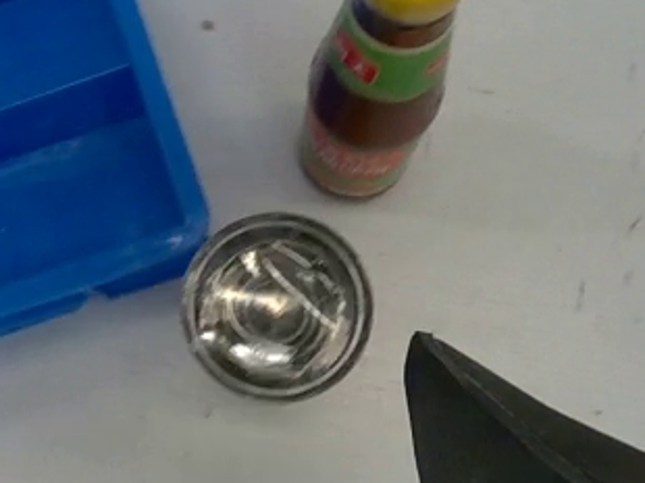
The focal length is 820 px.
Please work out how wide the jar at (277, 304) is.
6.3cm
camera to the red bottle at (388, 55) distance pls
25.7cm
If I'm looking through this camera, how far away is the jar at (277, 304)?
26.6cm
